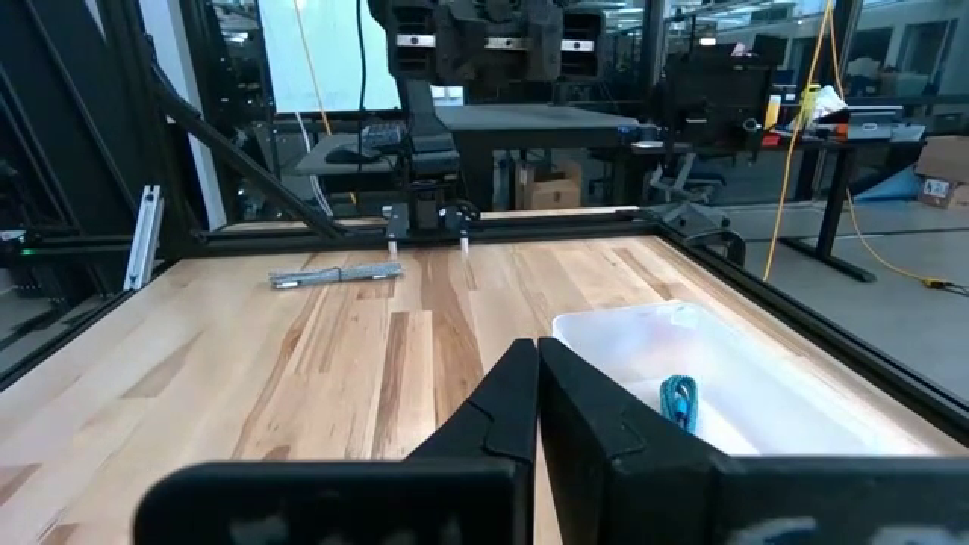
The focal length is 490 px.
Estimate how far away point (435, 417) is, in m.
0.375
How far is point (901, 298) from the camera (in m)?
2.481
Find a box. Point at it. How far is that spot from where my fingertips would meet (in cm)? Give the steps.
Where the fingertips would meet: pixel (540, 355), depth: about 10.9 cm
Box: pixel (944, 159), depth: about 357.8 cm
Forward = object depth - fingertip depth = 357.8 - 10.9 = 346.9 cm
Right of the fingertips: about 332.8 cm
Down from the fingertips: about -85.1 cm
Straight-line distance = sqrt(forward^2 + right^2 + down^2) = sqrt(346.9^2 + 332.8^2 + (-85.1)^2) = 488.2 cm
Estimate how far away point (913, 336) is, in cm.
213.4
